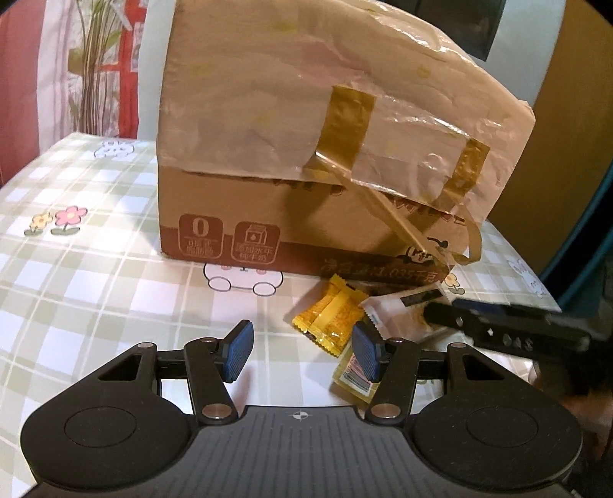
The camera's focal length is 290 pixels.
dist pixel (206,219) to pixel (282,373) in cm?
12.3
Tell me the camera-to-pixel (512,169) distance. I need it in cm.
19.4
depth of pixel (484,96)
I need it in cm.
14.7
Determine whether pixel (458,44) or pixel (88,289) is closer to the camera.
pixel (88,289)
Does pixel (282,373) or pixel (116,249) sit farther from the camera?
pixel (116,249)
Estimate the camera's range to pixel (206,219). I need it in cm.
20.3
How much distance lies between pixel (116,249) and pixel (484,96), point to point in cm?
32.3
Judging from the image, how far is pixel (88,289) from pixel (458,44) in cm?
162.1
